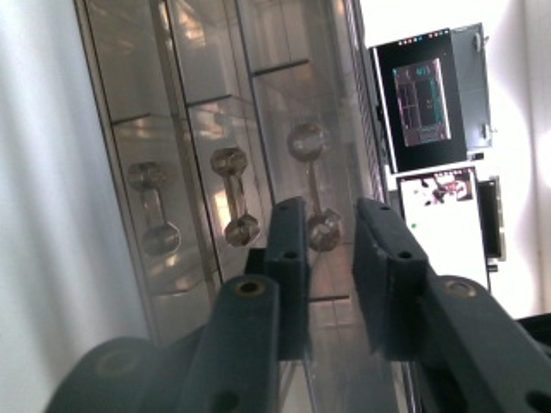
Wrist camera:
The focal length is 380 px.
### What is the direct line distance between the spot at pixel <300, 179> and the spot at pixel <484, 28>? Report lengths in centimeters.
Roughly 322.8 cm.

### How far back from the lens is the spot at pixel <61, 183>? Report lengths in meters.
Its depth is about 0.134 m.

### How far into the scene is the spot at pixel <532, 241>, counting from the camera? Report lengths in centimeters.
About 306.1 cm from the camera.

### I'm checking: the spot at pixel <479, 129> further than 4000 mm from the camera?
no

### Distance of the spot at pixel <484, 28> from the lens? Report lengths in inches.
Its depth is about 104.0 in.

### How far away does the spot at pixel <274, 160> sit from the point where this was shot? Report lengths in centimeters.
The spot at pixel <274, 160> sits about 11.6 cm away.

